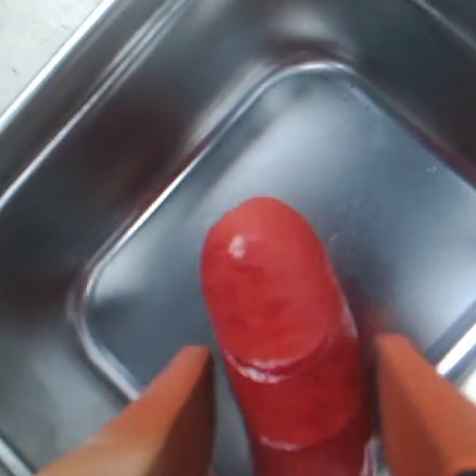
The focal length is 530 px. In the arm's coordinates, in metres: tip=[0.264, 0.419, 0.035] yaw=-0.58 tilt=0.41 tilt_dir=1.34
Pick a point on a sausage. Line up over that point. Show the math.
Sausage: pixel (277, 316)
Where the gripper would land: (299, 389)
Error right in the image: about -0.002 m
Error up in the image: about 0.019 m
Image right, in the arm's axes = (cos(yaw), sin(yaw)) = (cos(-0.58), sin(-0.58)) = (0.836, -0.548)
Image up, in the arm's axes = (-sin(yaw), cos(yaw)) = (0.548, 0.836)
Move = error right * image right + error up * image up = -0.002 * (0.836, -0.548) + 0.019 * (0.548, 0.836) = (0.009, 0.017) m
Goal = tip + move = (0.264, 0.419) + (0.009, 0.017) = (0.273, 0.436) m
Distance to move = sqrt(0.009^2 + 0.017^2) = 0.019 m
Lined up to begin with (within 0.02 m)? 0.019 < 0.02, so yes
